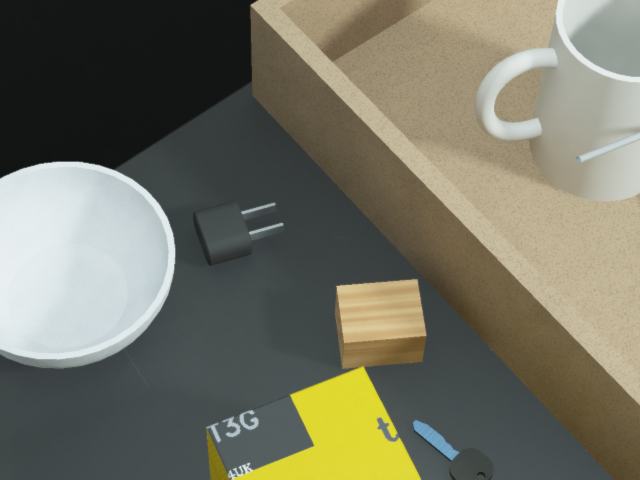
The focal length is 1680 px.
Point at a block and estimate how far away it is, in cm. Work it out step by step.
Position in the image: (380, 323)
Edges: (337, 327), (423, 320)
Span in pixels = sqrt((423 - 337)^2 + (327 - 320)^2) = 86 px
Real span: about 4.1 cm
Depth = focal length * real span / span in pixels = 1680 * 4.1 / 86 = 80.1 cm
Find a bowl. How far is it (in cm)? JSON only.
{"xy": [78, 263], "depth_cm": 83.9}
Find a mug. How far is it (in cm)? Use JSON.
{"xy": [578, 99], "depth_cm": 80.7}
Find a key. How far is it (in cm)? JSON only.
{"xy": [461, 460], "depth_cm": 78.8}
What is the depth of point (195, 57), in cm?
131.0
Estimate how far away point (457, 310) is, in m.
0.831
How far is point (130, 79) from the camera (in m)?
1.271
